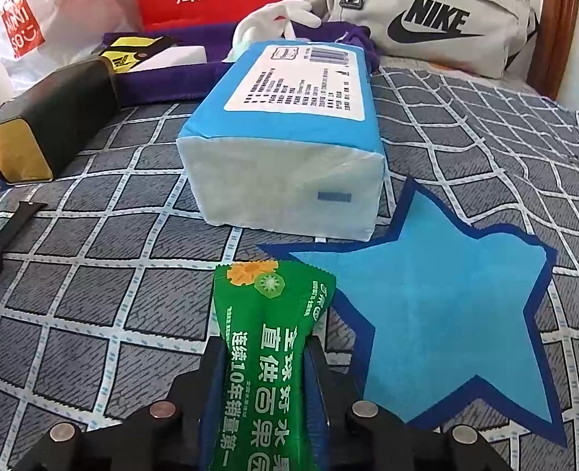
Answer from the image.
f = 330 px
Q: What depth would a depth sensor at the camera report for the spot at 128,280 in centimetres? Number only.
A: 14.5
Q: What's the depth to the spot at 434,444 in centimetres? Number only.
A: 6.6
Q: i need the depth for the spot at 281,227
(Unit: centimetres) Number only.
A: 16.3
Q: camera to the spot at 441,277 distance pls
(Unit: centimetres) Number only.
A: 14.3
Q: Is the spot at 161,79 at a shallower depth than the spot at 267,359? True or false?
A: false
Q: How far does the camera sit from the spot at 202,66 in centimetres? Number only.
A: 25.8
